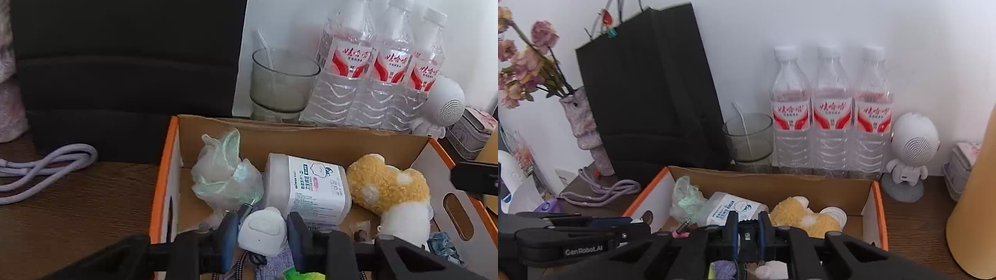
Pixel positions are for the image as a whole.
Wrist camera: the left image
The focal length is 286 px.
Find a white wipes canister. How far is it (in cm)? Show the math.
Position in the image: (307, 187)
Edge pixels: (264, 184), (351, 202)
Span in the image = √((351 − 264)² + (202 − 184)²) = 89 px
True span ≈ 8.6 cm
Distance = focal length × true span ÷ span in the image = 286 × 8.6 ÷ 89 = 27.6 cm
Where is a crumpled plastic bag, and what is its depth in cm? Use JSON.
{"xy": [226, 173], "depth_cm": 25.2}
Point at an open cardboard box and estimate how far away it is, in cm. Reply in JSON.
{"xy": [295, 130], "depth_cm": 30.0}
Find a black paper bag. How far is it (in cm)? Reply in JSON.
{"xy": [130, 19], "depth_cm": 21.6}
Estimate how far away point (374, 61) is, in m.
0.34
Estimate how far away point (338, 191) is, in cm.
26.7
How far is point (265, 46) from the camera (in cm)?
36.1
